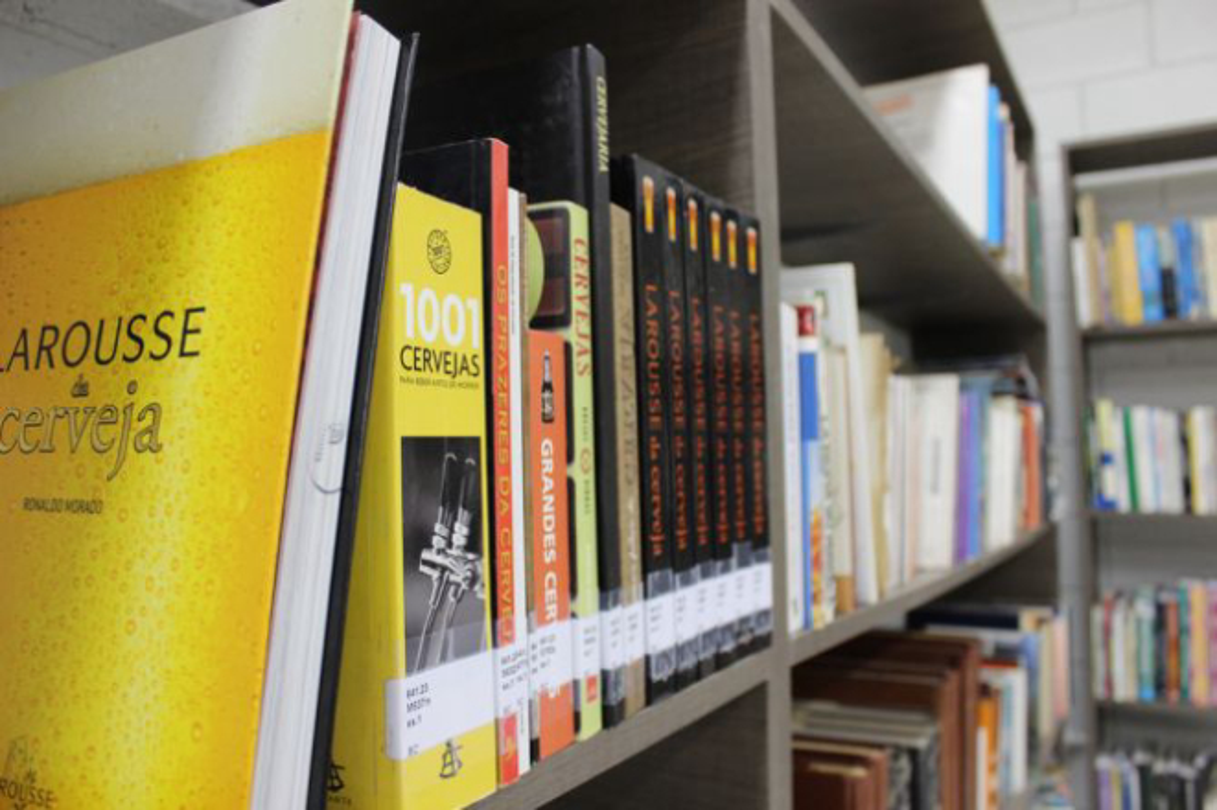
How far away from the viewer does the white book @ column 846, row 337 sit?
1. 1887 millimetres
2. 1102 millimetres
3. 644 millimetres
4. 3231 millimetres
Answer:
2
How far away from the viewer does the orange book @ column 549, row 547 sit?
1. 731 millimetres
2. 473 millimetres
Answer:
1
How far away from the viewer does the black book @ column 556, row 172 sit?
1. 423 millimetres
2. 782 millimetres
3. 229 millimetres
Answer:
2
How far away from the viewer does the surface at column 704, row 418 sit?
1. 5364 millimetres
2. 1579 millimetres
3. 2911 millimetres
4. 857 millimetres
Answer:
4
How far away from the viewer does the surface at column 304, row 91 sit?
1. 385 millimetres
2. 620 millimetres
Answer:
2
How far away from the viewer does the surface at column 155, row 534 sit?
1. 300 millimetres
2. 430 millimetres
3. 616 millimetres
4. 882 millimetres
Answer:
3
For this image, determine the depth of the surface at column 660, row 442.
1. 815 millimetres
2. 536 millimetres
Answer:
1
